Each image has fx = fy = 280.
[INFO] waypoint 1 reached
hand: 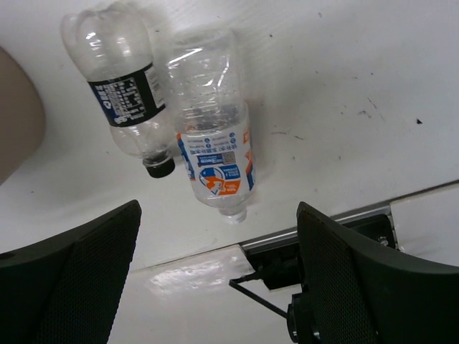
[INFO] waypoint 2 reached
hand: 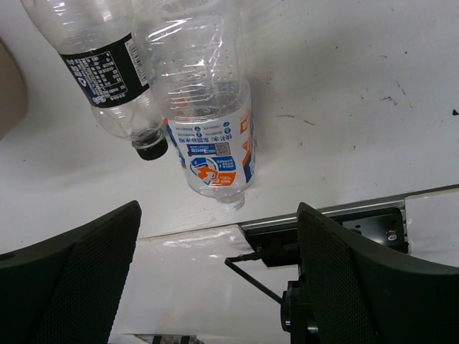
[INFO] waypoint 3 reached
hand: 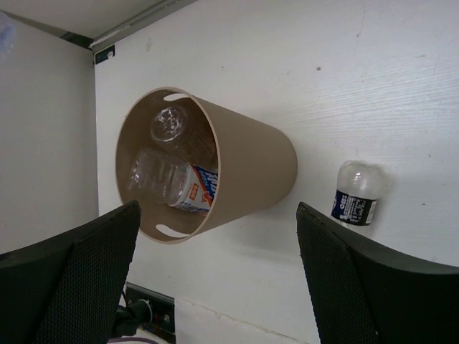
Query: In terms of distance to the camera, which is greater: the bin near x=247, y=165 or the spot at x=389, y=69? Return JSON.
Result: {"value": "spot at x=389, y=69"}
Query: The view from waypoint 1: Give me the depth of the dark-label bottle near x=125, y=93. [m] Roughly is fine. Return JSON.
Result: {"value_m": 0.22}
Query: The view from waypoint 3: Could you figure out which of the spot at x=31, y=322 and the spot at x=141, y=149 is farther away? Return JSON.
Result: {"value": "spot at x=141, y=149"}
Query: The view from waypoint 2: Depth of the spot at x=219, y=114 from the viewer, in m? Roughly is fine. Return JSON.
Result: {"value_m": 0.20}
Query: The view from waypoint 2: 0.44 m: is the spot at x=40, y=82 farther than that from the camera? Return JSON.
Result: {"value": false}
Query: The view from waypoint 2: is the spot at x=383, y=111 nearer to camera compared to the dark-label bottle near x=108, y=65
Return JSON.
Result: {"value": false}
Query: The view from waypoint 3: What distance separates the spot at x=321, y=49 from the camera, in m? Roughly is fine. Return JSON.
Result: {"value_m": 0.47}
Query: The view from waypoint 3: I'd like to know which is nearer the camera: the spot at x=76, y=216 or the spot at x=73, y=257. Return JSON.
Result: {"value": "spot at x=73, y=257"}
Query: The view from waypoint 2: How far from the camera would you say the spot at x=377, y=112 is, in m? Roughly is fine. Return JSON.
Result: {"value_m": 0.24}
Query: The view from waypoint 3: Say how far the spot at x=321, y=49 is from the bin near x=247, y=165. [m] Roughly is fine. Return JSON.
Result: {"value_m": 0.27}
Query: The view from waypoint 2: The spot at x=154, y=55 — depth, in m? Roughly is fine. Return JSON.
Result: {"value_m": 0.17}
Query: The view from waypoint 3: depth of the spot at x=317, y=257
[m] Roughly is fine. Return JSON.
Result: {"value_m": 0.11}
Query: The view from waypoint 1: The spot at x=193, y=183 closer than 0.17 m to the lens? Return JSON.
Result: {"value": false}
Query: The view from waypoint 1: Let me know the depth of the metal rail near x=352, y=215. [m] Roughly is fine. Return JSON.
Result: {"value_m": 0.36}
